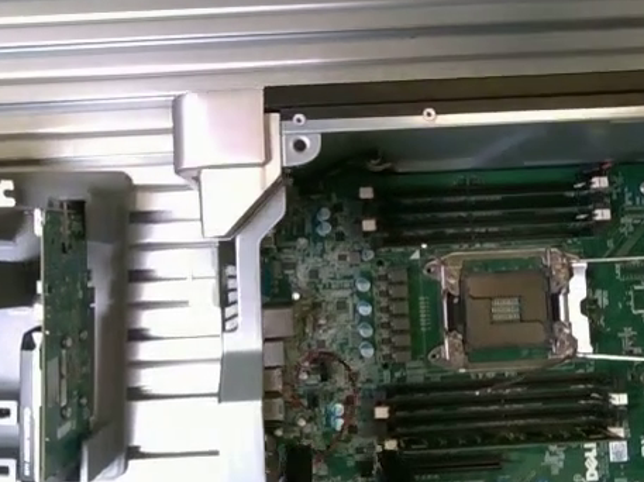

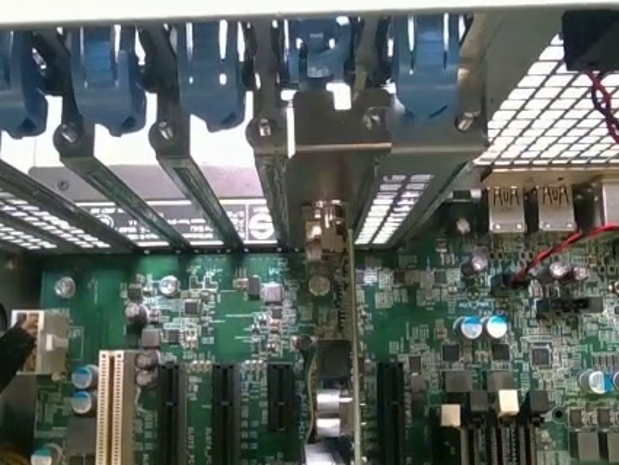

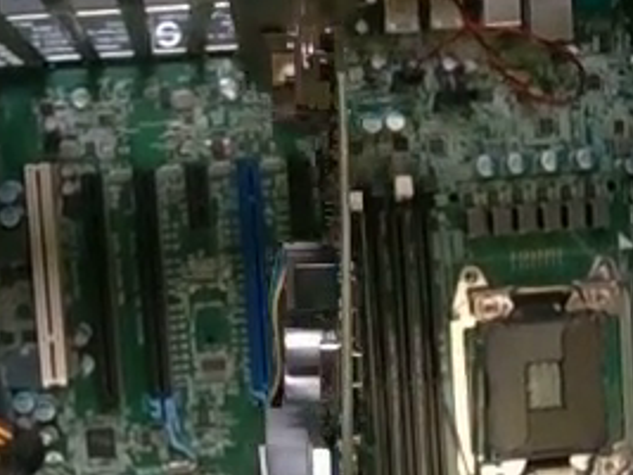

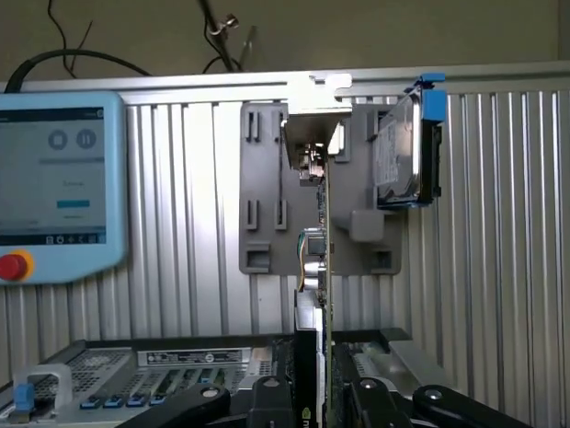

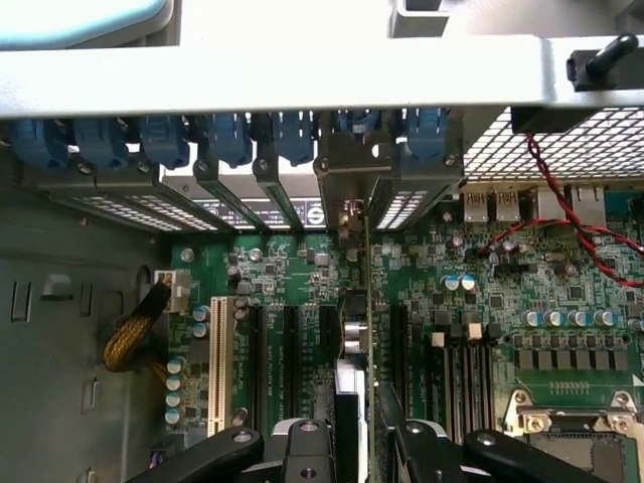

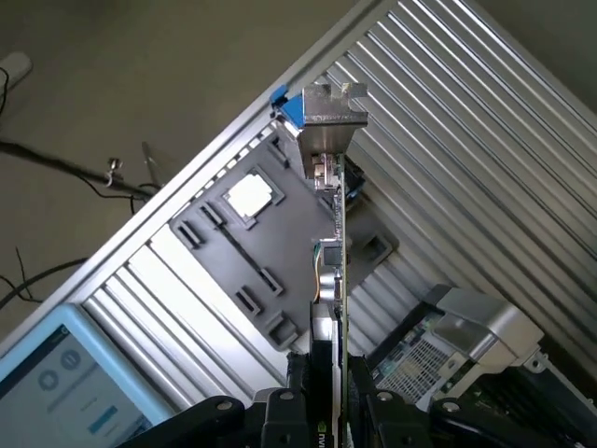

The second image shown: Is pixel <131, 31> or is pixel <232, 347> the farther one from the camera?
pixel <232, 347>
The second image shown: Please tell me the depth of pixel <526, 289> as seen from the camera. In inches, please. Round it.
roughly 9 in
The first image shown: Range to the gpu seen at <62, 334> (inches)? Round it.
roughly 12 in
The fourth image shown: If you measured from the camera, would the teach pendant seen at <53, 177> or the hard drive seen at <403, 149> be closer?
the hard drive
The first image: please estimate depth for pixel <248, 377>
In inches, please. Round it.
roughly 8 in
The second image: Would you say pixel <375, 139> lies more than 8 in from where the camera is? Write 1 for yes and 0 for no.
0
